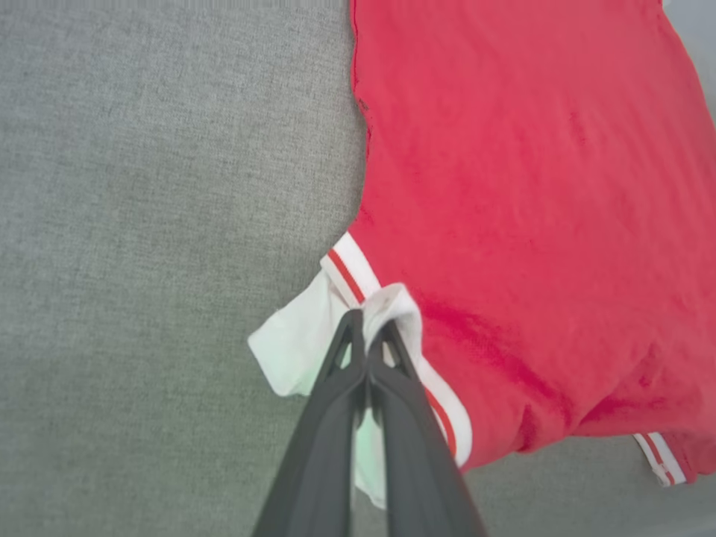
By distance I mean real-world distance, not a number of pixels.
Q1. I want to know how far point [644, 256] is from point [152, 384].
A1. ~27.2 centimeters

Q2. Give an estimate of the distance between point [572, 253] and point [683, 439].
A2. Around 12.7 centimeters, point to point.

Q3. Point [291, 85]: more than 12 centimeters from the lens or not?
A3. yes

